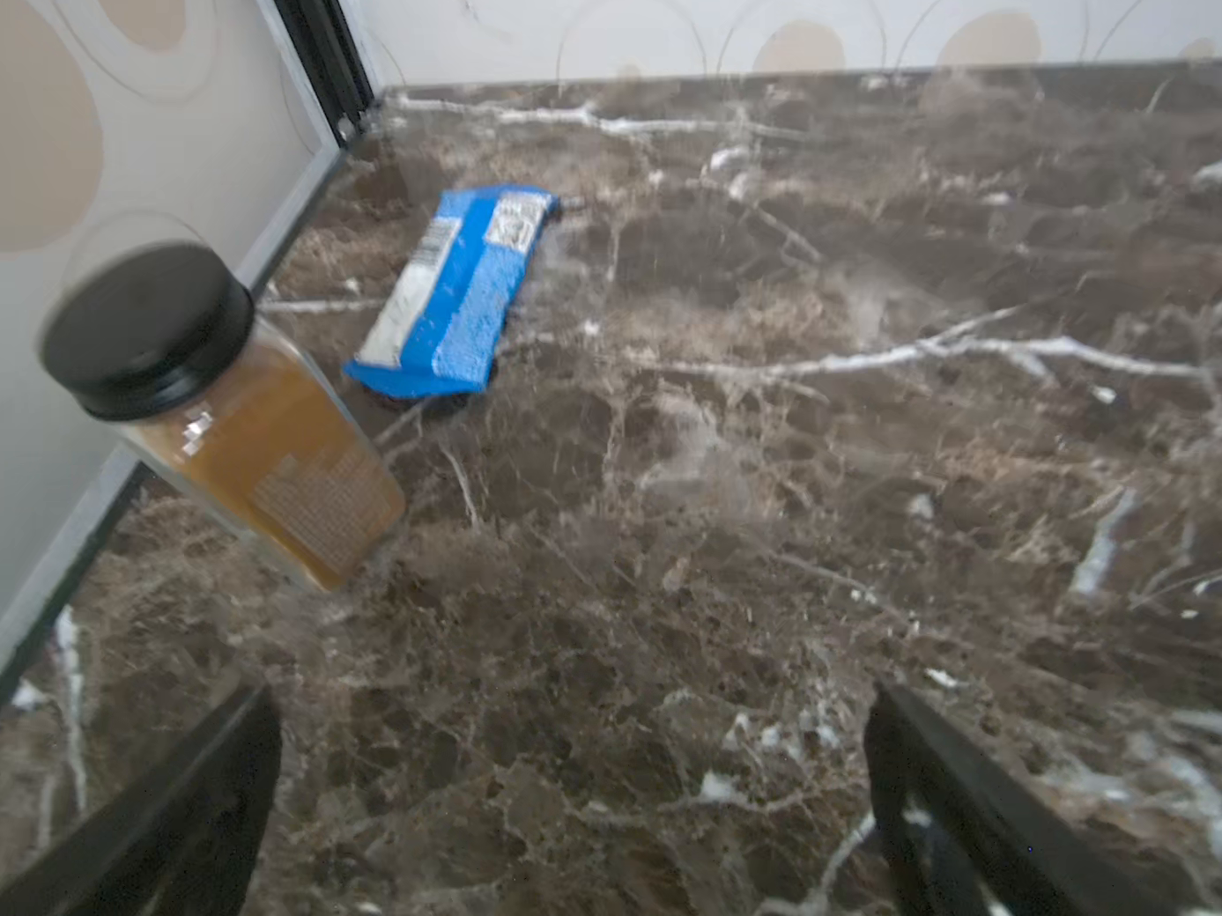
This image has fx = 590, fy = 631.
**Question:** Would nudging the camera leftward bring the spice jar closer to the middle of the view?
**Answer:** yes

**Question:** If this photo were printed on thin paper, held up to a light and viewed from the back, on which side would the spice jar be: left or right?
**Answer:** right

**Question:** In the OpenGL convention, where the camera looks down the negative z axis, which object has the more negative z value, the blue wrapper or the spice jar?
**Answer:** the blue wrapper

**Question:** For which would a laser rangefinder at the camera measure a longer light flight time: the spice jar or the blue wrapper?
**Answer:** the blue wrapper

